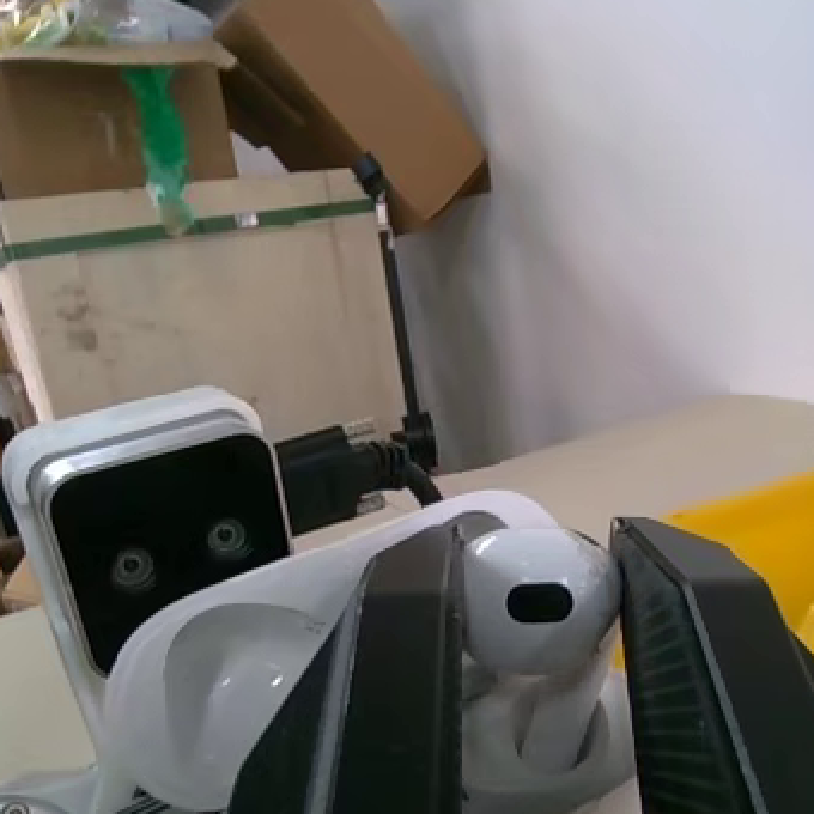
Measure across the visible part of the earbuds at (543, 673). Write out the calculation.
Actual span ≈ 2.6 cm
Endpoints: (543, 527), (543, 769)
Span in pixels = 769 - 527 = 242 px
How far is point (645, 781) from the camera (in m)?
0.080
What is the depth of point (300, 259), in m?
1.007
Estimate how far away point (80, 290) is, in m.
0.903
